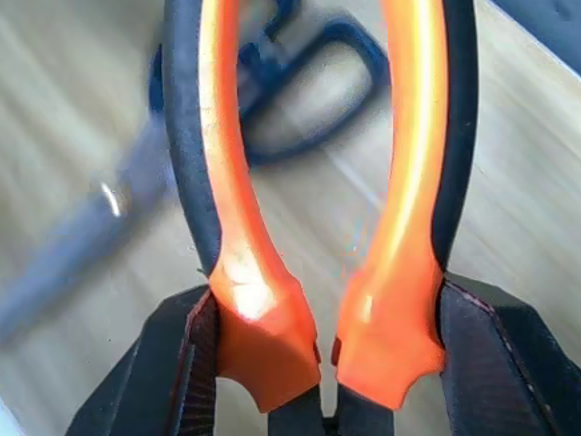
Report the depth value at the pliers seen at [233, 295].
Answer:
0.089m
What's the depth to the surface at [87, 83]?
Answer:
0.206m
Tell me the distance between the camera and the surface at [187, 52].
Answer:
0.093m
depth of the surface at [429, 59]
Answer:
0.093m
